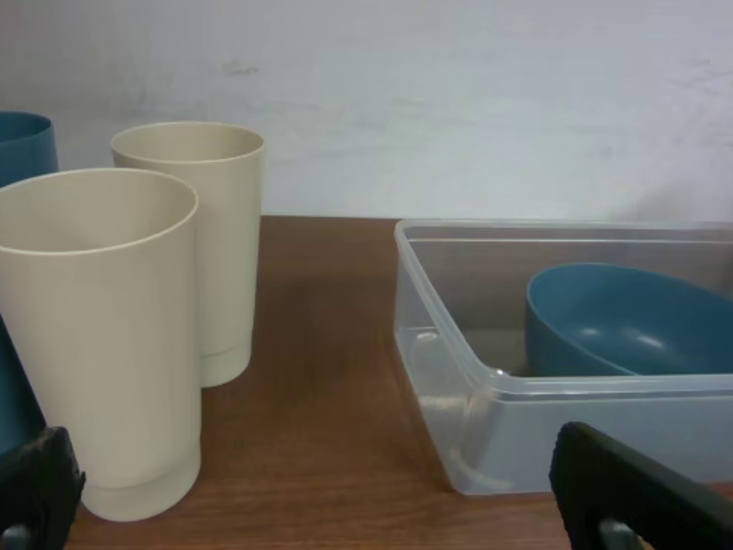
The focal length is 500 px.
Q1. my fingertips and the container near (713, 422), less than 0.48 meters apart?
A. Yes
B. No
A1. A

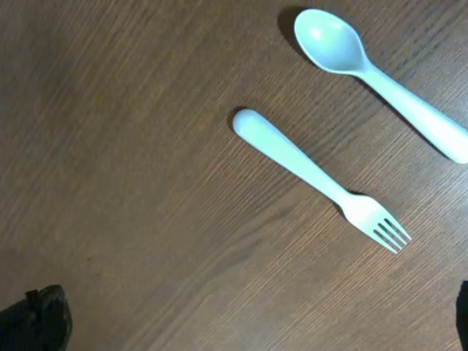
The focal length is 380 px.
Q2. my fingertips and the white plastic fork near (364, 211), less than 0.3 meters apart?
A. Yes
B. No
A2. A

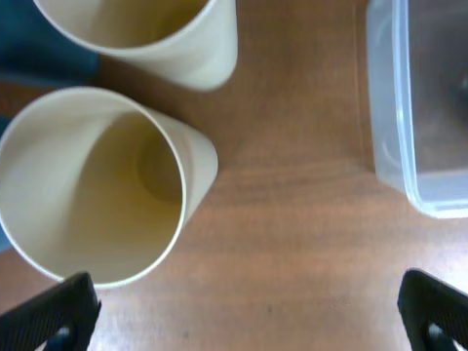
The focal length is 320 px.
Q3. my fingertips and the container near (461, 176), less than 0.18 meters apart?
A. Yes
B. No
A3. B

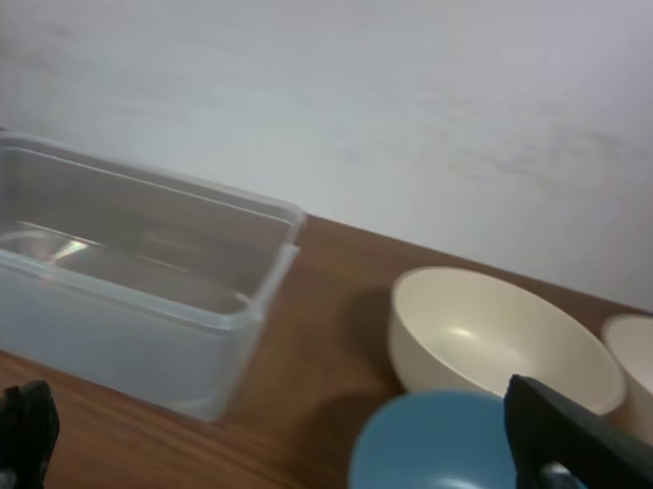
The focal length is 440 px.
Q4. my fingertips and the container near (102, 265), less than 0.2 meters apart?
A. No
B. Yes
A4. A

